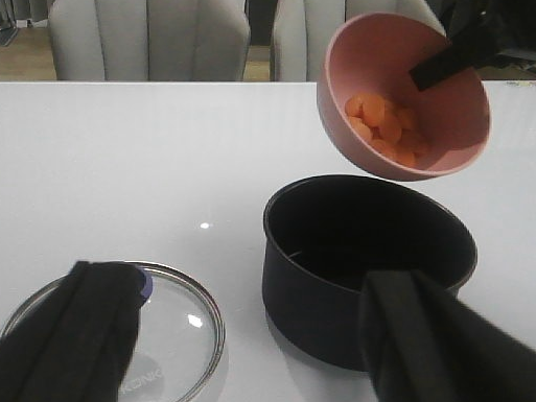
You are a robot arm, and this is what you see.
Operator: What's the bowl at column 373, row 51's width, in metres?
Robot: 0.130 metres
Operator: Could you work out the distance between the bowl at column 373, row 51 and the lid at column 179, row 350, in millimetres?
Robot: 279 millimetres
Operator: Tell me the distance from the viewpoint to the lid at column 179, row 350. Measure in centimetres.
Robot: 40.6 centimetres
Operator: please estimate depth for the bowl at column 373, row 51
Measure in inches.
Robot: 15.7 inches
